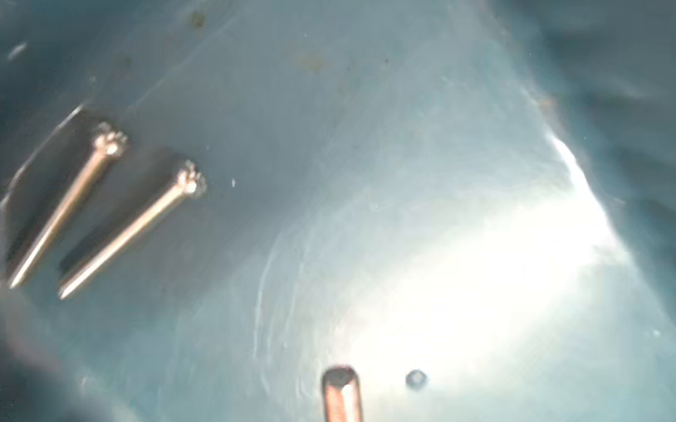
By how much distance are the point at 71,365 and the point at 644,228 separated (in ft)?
0.488

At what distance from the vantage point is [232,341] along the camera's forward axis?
146mm

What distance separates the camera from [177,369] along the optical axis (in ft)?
0.481

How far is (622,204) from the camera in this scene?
140 mm

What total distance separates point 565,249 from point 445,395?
0.163ft

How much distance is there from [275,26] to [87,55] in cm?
3.9

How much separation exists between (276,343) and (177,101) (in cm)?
6.3

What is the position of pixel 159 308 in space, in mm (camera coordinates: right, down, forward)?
(-44, 22, 141)

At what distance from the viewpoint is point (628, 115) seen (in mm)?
118

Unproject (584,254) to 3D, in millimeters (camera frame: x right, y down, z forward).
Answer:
(65, 10, 145)

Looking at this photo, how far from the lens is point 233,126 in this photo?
12.8 centimetres

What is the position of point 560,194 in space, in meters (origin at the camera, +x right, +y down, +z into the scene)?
(0.056, -0.004, 0.139)

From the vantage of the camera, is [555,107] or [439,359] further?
[439,359]

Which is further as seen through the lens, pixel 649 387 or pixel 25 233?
pixel 649 387

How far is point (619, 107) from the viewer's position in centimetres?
11.9

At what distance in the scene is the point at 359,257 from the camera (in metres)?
0.141

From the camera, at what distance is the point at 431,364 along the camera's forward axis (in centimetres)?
15.2

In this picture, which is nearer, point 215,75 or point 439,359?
point 215,75

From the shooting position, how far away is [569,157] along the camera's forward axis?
136mm

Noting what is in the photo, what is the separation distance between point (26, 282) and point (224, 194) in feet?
0.167

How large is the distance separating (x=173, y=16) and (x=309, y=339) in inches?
3.19
